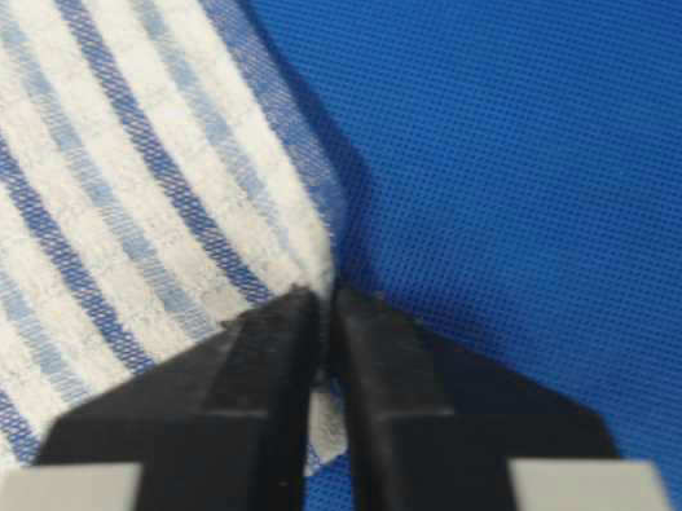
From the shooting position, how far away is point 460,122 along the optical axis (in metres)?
0.162

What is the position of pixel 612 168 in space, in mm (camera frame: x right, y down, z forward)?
(51, -16, 161)

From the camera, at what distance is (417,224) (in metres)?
0.160

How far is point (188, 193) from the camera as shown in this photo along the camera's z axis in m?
0.169

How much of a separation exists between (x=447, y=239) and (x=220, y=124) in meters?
0.051

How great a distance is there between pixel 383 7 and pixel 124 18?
0.175 ft

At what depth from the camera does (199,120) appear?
17.1cm

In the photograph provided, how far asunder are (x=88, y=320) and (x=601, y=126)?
0.106 m

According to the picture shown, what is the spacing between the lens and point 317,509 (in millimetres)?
172

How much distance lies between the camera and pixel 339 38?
0.163 m

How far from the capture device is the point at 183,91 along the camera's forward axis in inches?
6.75

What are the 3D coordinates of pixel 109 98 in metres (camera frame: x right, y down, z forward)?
(-0.047, -0.032, 0.171)

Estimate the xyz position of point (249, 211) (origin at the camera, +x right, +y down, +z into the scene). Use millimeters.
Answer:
(-18, -9, 168)

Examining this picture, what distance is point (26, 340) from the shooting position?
0.538ft

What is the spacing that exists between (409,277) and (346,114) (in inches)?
1.32

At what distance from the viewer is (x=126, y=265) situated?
0.166 meters

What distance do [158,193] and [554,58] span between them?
82 millimetres

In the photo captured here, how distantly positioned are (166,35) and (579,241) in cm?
9.2
